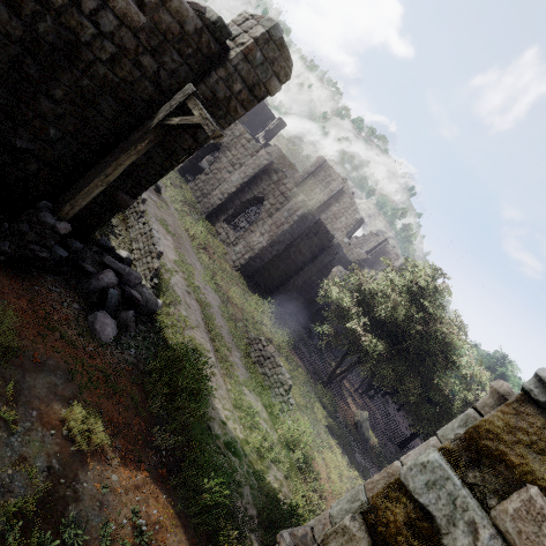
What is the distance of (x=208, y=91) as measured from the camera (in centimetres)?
827

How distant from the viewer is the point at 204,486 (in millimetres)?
7173

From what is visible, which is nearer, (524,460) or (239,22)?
(524,460)

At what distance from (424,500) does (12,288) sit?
24.0ft

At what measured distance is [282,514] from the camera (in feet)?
30.2

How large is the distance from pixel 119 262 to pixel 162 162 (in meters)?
3.29

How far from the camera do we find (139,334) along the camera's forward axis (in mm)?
9464

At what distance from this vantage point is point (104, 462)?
6173mm

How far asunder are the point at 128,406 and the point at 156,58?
23.0ft

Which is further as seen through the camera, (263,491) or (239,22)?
(263,491)

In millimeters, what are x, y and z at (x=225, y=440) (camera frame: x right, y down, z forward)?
(-1095, 3974, 9279)

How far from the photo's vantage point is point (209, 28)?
753cm

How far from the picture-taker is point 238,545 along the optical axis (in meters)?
7.37

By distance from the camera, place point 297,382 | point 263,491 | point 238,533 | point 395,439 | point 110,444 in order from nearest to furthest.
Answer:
point 110,444, point 238,533, point 263,491, point 297,382, point 395,439

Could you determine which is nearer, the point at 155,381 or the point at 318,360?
the point at 155,381

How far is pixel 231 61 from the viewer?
7.98 m

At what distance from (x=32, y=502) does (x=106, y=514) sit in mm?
1100

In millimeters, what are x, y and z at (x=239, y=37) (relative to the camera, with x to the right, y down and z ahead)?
(-743, -5360, 8088)

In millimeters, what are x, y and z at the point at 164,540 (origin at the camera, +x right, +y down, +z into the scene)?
(-1649, 4115, 6164)

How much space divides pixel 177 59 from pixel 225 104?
1393 mm

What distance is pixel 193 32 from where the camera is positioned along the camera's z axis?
7.51 meters

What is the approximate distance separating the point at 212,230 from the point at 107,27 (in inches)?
663

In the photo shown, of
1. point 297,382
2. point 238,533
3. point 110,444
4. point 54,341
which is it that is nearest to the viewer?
point 110,444
